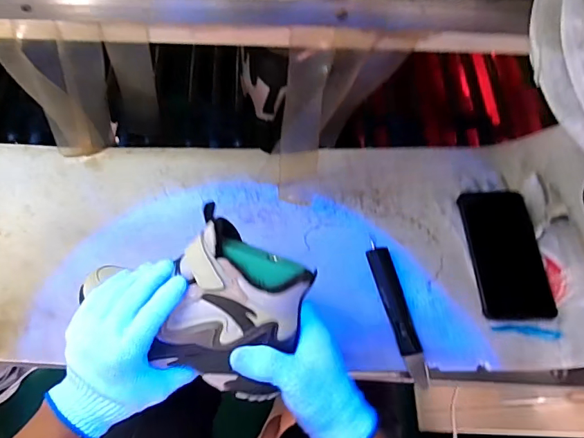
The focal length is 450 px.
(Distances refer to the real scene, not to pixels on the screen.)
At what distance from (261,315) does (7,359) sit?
0.32 m

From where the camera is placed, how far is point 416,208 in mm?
629

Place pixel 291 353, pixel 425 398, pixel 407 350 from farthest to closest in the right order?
pixel 425 398 > pixel 407 350 > pixel 291 353

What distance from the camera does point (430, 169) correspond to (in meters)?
0.65

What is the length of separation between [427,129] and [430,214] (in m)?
0.18

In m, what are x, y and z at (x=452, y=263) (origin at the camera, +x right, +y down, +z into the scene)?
(0.194, 0.055, 0.597)

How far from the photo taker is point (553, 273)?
1.937 feet

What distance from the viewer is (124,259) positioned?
540 mm

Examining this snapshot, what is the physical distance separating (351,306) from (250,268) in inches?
7.24

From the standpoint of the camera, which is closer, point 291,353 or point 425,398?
point 291,353

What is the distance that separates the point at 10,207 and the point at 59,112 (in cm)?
14.7

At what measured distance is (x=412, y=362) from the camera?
53.5cm

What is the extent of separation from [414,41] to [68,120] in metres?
0.42

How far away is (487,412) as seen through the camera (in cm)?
77.5

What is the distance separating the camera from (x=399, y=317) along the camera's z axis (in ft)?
1.81

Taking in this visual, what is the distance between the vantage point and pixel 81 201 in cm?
57.2

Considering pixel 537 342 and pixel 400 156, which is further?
pixel 400 156

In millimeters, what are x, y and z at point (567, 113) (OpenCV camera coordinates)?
(201, -79, 370)

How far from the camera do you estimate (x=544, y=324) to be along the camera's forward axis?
1.884 ft

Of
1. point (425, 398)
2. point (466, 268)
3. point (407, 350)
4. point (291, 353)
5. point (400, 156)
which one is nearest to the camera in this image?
point (291, 353)

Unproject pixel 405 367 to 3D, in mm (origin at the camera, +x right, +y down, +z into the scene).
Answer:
(124, 168, 535)

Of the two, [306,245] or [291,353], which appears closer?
[291,353]

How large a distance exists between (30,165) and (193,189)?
0.23 m
